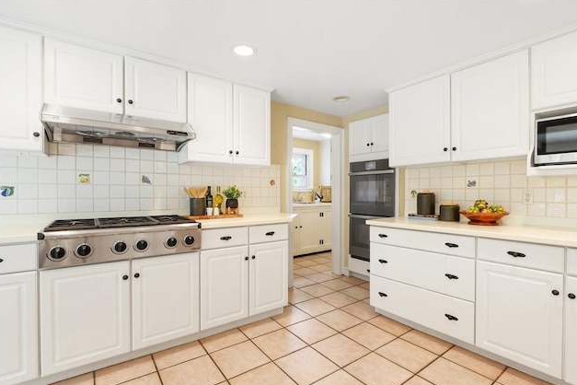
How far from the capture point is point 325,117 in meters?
3.77

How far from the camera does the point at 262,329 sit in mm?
2377

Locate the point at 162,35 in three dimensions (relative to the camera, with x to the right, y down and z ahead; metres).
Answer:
(-0.86, -1.07, 1.91)

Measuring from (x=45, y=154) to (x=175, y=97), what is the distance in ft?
3.30

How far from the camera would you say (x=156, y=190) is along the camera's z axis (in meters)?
2.50

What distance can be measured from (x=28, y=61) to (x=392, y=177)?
11.0 ft

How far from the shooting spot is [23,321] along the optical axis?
159 cm

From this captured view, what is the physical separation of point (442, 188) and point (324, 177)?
328cm

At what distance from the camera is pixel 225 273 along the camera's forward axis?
2.30m

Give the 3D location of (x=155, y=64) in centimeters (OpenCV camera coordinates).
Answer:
(-107, -102, 223)

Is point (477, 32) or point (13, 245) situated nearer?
point (13, 245)

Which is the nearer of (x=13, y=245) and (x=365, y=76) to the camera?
(x=13, y=245)

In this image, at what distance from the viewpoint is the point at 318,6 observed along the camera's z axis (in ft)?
5.26

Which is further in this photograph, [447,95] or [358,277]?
[358,277]

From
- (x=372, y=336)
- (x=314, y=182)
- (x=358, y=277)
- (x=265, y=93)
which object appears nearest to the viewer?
(x=372, y=336)

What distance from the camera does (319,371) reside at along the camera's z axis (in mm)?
1808

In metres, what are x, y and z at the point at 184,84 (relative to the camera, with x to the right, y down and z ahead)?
(-0.88, -0.92, 2.37)

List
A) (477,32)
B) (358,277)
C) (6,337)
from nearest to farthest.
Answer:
(6,337)
(477,32)
(358,277)

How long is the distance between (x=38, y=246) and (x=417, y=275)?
264 cm

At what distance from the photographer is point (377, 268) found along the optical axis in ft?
8.54

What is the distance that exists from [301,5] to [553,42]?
174 cm

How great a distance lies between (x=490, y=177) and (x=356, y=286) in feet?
6.10

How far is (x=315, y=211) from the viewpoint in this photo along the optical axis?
5013 millimetres
